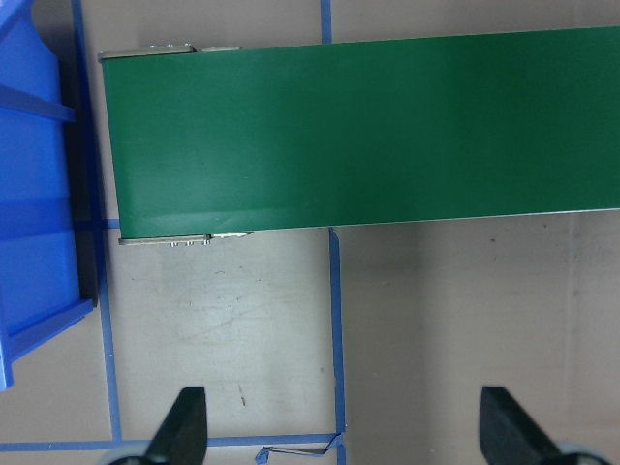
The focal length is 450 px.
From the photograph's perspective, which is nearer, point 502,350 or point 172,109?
point 172,109

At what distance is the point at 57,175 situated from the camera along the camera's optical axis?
42.5 centimetres

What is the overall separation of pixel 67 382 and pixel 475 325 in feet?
1.420

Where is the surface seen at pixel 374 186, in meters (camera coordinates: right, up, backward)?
(0.052, 0.041, -0.381)

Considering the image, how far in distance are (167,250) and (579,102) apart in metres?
0.401

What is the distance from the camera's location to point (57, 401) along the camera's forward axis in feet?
1.567

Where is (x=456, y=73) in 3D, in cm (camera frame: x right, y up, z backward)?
(12.0, 13.4, -37.2)

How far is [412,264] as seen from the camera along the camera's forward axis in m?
0.458

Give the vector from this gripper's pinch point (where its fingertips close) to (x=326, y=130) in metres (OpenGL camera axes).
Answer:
(0.000, 0.145, -0.218)

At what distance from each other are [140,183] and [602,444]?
0.539 meters

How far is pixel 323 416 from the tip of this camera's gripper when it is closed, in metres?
0.345

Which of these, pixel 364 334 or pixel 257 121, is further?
pixel 364 334

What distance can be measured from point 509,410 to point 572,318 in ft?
1.310

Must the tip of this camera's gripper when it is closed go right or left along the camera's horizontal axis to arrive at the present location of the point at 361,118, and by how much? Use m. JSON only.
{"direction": "right", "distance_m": 0.029}

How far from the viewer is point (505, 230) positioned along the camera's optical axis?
45.3 centimetres

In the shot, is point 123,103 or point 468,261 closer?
point 123,103

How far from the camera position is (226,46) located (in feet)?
1.426

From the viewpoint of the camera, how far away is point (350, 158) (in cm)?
38.0

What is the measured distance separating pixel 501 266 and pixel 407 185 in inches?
6.11

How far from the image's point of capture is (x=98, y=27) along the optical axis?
1.421 ft

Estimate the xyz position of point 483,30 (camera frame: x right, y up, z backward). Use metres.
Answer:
(0.164, 0.196, -0.431)

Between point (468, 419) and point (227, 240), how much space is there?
0.317 metres

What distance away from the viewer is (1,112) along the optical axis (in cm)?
34.4

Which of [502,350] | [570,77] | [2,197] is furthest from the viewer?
[502,350]

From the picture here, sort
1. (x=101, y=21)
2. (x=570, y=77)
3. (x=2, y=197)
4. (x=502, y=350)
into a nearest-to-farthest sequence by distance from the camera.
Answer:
1. (x=2, y=197)
2. (x=570, y=77)
3. (x=101, y=21)
4. (x=502, y=350)

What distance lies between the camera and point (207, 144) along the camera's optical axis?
380 millimetres

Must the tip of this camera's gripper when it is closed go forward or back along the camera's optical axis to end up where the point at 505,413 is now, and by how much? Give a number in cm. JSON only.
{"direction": "back", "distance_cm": 3.3}
